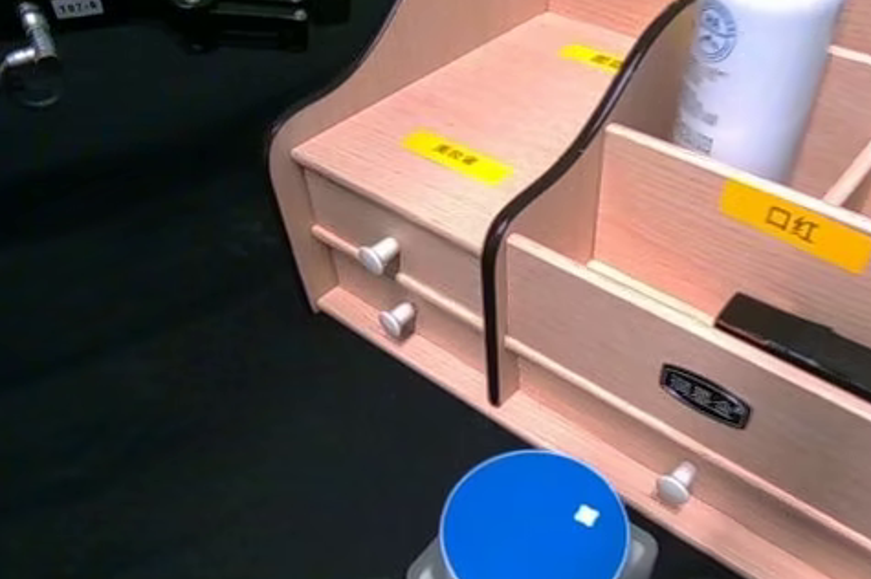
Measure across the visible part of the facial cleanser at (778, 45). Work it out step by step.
Actual size ≈ 4.2 cm
Edges: (695, 22), (825, 59)
Size in pixels = √((825 − 695)² + (59 − 22)²) = 135 px
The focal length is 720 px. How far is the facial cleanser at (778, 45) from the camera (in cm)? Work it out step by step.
Depth = focal length × actual size / size in pixels = 720 × 4.2 / 135 = 22.4 cm
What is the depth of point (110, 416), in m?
0.304
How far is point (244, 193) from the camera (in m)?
0.412
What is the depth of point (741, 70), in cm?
22.4
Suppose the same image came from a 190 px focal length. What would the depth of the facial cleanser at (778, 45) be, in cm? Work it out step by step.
Depth = focal length × actual size / size in pixels = 190 × 4.2 / 135 = 5.9 cm
